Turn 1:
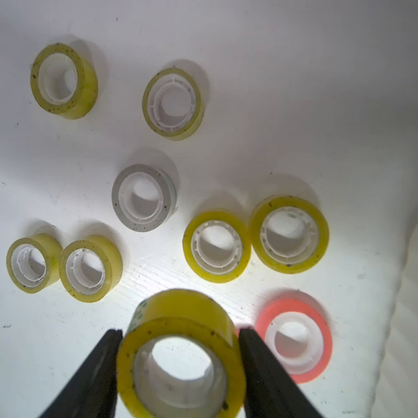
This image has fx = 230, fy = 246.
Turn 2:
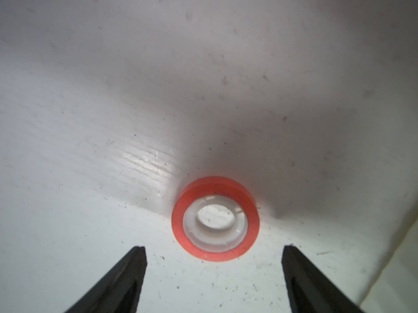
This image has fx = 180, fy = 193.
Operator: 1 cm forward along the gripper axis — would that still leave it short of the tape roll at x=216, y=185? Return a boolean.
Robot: True
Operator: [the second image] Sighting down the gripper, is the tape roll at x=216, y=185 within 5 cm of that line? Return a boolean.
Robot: True
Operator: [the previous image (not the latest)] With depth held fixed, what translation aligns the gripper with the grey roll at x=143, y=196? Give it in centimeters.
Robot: Move the gripper 2.7 cm to the left and 1.2 cm up.
